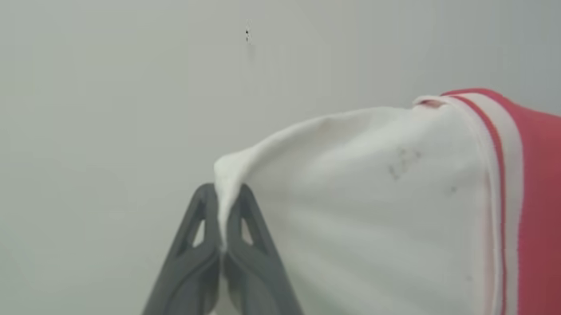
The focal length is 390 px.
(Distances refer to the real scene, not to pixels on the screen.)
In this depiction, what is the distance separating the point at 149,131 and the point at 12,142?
0.195 m

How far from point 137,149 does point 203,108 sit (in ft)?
0.382

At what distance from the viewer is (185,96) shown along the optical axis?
1.868 ft

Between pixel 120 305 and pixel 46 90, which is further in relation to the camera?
pixel 120 305

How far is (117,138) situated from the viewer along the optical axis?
1.815 feet

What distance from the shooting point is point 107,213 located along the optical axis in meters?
0.565

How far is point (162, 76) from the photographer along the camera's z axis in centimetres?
55.7

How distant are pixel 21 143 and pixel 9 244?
6.16 inches

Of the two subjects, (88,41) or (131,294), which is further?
(131,294)

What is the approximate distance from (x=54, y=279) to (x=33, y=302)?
0.051 metres

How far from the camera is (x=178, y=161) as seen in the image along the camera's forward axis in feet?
1.906

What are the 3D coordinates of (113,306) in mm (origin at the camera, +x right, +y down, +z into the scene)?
(-267, 240, 590)

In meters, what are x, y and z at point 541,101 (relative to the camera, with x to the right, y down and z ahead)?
(0.455, -0.098, 0.724)

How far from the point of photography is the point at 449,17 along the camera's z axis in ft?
2.148

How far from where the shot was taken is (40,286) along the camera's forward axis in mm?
555

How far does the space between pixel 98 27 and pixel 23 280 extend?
0.398 m

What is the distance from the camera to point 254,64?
0.588 m

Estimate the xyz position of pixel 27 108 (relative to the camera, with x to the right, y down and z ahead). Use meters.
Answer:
(-0.359, -0.071, 0.515)

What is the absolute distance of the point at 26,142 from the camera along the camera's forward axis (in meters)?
0.521

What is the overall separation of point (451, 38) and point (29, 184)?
69.5 centimetres
